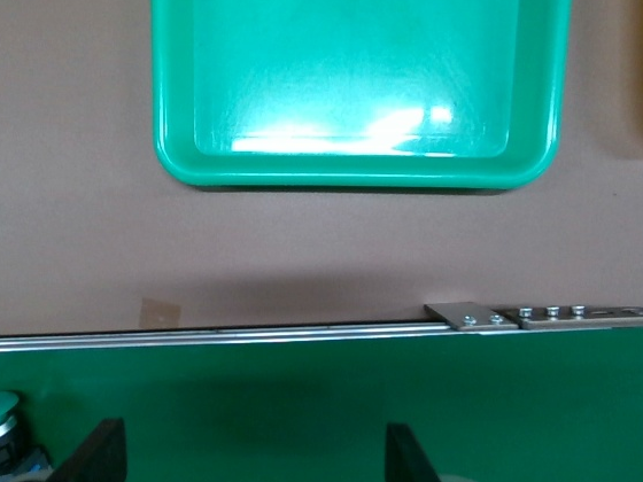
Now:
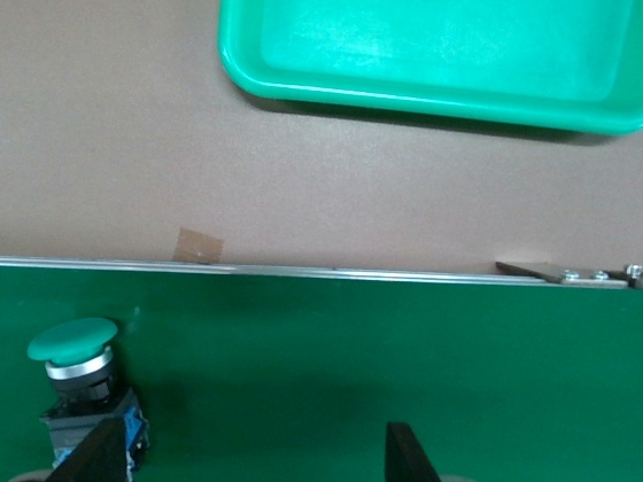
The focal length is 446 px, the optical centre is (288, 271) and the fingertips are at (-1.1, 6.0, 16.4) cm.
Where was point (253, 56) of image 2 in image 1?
[186, 151]
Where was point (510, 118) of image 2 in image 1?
[410, 184]
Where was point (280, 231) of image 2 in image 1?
[230, 293]
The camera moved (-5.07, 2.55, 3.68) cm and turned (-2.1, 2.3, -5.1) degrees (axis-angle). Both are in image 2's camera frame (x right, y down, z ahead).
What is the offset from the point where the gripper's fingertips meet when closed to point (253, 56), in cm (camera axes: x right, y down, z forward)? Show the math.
Same point in image 1: (186, 151)
Lens distortion: small
With the camera's turn undone = (186, 151) rotated by (2.1, -2.3, 5.1) degrees = (178, 122)
Disparity in x = 178 - 253 = -75 px
Pixels from centre = 178 - 288 = -110 px
Depth = (focal length × move right - pixels from centre × move ahead) / disparity = (446 × (-5.07) - (-110) × 3.68) / (-75) = (-2261.22 - (-404.8)) / (-75) = -1856.42 / (-75) = 24.8 cm
Right of the camera ≈ -2.0 cm
Down from the camera ≈ -12.1 cm
Offset = (right, down, depth) - fingertips = (-2.0, -12.1, 24.8) - (-1.1, 6.0, 16.4) = (-0.9, -18.1, 8.4) cm
If I closed now, would that point be between the fingertips? no
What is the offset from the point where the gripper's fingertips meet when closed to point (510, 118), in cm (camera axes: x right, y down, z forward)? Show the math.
Same point in image 1: (410, 184)
Lens distortion: small
With the camera's turn undone = (410, 184) rotated by (2.1, -2.3, 5.1) degrees = (400, 178)
Disparity in x = 400 - 510 = -110 px
Pixels from centre = 400 - 288 = 112 px
Depth = (focal length × move right - pixels from centre × move ahead) / disparity = (446 × (-5.07) - 112 × 3.68) / (-110) = (-2261.22 - 412.16) / (-110) = -2673.38 / (-110) = 24.3 cm
Right of the camera = (x - centre x) × depth / focal length = (510 - 288) × 24.3 / 446 = 12.1 cm
Down from the camera = (y - centre y) × depth / focal length = (118 - 271) × 24.3 / 446 = -8.3 cm
Offset = (right, down, depth) - fingertips = (12.1, -8.3, 24.3) - (-1.1, 6.0, 16.4) = (13.2, -14.3, 7.9) cm
If I closed now, would that point be between the fingertips? no
